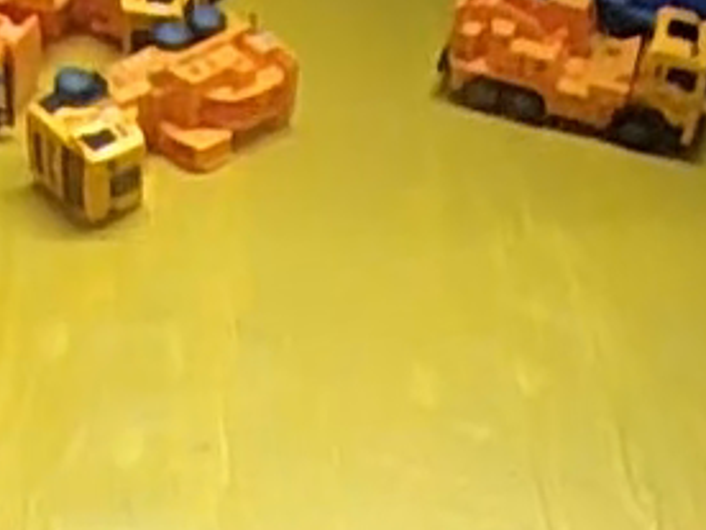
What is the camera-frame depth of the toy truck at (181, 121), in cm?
54.8
